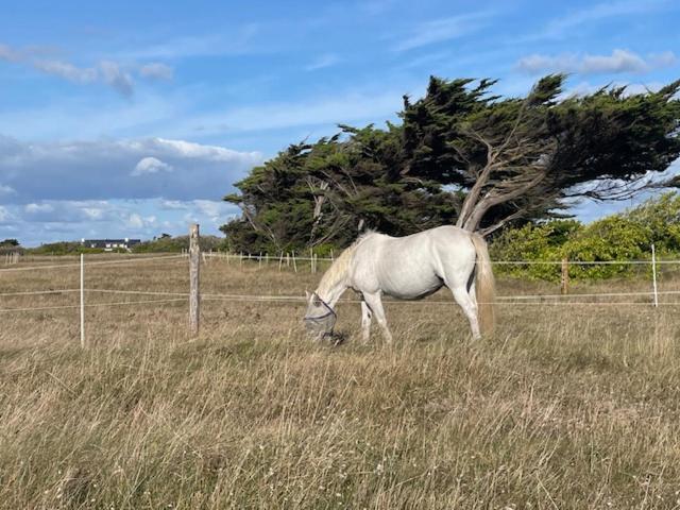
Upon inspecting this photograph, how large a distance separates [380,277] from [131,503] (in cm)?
630

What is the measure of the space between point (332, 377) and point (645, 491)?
2.56 m

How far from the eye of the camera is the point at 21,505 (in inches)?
104

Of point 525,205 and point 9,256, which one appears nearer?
point 525,205

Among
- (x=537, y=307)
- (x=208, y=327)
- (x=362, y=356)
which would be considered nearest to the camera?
(x=362, y=356)

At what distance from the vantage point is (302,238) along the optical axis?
34375 mm

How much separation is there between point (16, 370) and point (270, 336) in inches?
104

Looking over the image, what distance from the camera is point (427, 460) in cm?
323

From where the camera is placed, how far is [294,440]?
3.42 meters

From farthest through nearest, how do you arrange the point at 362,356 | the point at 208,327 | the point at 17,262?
the point at 17,262, the point at 208,327, the point at 362,356

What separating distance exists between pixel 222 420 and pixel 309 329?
3.95 meters

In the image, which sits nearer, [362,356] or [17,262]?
[362,356]

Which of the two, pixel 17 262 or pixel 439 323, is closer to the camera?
pixel 439 323

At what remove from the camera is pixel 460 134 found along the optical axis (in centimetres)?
2255

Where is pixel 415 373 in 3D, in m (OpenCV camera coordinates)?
(0.57, 0.89, 5.16)

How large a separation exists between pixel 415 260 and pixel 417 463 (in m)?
5.60

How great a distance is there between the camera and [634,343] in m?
6.97

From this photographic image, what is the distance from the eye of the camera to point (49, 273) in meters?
28.7

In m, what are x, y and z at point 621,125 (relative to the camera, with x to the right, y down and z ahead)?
(8.22, -3.77, 20.11)

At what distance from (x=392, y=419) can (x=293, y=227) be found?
3065 cm

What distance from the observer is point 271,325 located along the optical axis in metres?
9.45

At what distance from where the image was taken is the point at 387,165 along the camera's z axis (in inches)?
937

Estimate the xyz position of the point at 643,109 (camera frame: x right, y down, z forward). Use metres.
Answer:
(8.83, -4.22, 20.03)
